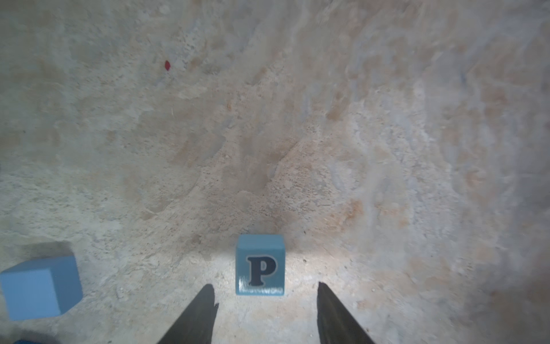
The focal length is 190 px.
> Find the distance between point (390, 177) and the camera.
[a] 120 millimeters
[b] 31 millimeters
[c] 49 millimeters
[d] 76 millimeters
a
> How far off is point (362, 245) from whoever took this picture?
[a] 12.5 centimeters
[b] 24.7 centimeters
a
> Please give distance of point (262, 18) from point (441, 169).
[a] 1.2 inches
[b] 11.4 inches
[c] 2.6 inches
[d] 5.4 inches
d
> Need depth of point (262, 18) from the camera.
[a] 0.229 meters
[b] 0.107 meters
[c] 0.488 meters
b
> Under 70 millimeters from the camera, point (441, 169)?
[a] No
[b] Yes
a
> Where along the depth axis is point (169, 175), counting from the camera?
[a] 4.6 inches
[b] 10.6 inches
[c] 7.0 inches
a
